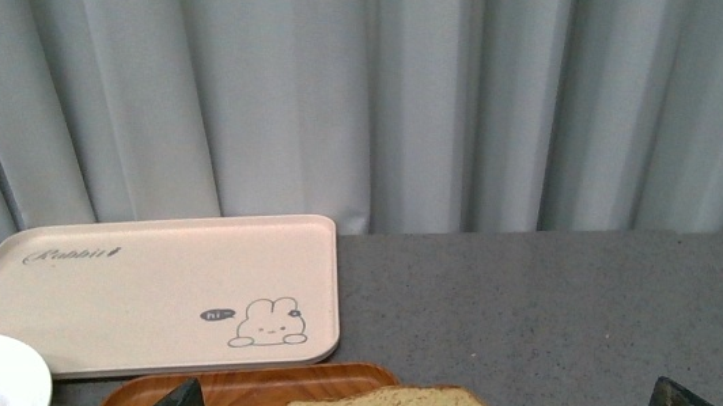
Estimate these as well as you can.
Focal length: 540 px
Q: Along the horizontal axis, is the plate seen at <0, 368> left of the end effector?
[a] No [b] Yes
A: [b] Yes
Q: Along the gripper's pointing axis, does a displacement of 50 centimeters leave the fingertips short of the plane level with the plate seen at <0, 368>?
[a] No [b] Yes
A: [a] No
